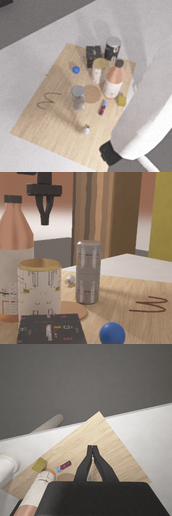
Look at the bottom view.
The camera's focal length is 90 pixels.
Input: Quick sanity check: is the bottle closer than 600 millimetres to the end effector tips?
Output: yes
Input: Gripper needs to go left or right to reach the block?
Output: left
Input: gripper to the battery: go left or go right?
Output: left
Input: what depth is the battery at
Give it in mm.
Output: 346 millimetres
